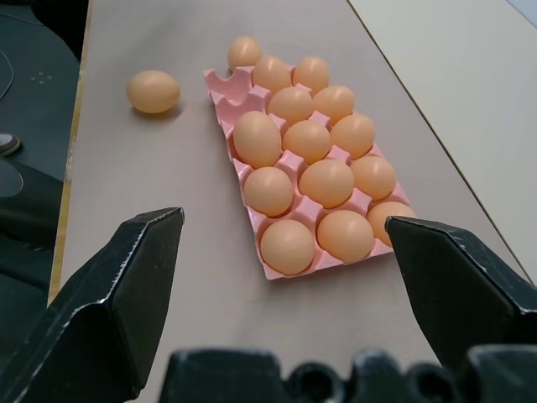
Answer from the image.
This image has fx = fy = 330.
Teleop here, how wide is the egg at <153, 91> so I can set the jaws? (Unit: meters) 0.048 meters
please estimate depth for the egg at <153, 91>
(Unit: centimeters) 30.4 centimeters
